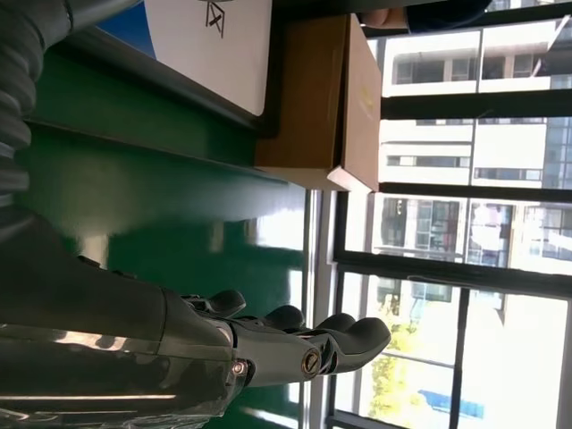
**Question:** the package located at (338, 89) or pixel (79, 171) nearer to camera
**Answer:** pixel (79, 171)

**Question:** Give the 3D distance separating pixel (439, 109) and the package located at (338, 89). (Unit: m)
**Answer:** 2.537 m

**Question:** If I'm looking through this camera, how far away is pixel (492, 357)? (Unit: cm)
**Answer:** 259.0 cm

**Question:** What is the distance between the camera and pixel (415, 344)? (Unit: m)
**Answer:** 2.847 m

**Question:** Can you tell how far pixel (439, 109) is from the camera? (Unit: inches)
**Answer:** 108.1 in

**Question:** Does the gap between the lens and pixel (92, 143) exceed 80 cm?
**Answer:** no

